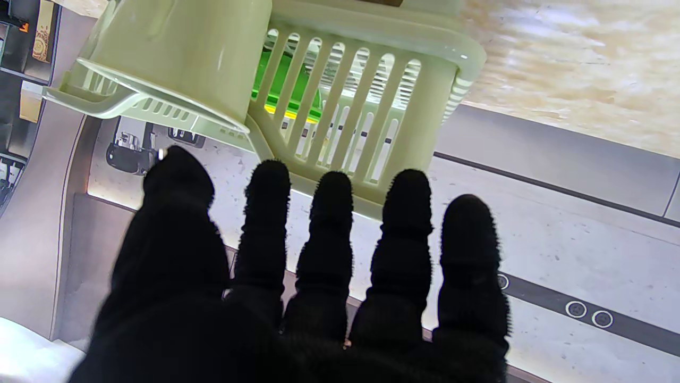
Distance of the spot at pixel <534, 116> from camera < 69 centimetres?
Yes
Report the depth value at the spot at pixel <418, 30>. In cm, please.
That's 21.0 centimetres.
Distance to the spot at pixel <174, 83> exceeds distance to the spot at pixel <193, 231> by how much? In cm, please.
Close to 12.0 centimetres.
